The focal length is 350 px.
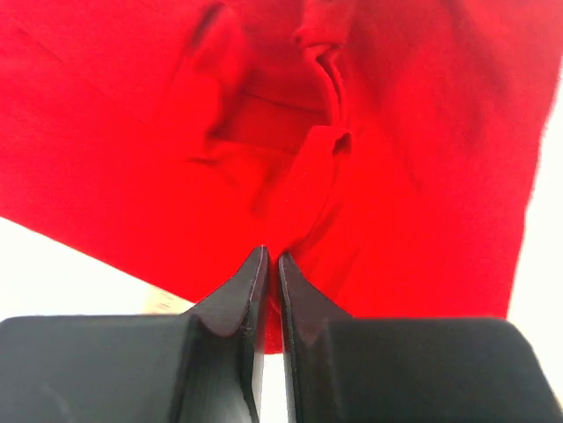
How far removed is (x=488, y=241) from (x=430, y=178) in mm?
48

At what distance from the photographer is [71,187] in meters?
0.232

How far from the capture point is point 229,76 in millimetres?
213

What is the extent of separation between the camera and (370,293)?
7.51 inches

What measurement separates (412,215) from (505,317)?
3.04 inches

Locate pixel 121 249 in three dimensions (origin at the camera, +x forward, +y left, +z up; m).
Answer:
(0.226, 0.100, -0.023)

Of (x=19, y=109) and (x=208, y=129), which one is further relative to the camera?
(x=19, y=109)

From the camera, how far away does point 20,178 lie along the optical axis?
0.235 metres

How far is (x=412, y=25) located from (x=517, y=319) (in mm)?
184

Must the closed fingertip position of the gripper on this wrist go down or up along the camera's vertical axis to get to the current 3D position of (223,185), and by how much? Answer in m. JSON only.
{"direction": "up", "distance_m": 0.037}

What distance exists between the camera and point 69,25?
0.239 m

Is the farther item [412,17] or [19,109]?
[19,109]

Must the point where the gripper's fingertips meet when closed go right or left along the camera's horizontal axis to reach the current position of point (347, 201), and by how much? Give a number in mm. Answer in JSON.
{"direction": "right", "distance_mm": 42}

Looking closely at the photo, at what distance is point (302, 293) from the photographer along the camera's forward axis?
0.306 ft

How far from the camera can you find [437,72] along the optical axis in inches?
8.03

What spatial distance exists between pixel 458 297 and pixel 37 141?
0.290 metres

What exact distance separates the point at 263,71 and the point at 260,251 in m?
0.131

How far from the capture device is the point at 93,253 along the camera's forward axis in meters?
0.228

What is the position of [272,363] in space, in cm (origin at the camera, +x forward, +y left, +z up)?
(20.9, 0.1, -9.0)

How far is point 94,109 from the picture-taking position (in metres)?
0.237

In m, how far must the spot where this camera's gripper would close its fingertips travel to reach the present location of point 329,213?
0.054

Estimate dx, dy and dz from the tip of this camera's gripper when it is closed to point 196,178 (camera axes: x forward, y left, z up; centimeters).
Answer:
(7.3, 4.9, 4.1)

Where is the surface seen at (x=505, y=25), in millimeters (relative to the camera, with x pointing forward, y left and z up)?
(201, -136, 112)

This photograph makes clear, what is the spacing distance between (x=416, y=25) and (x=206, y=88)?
0.437 ft
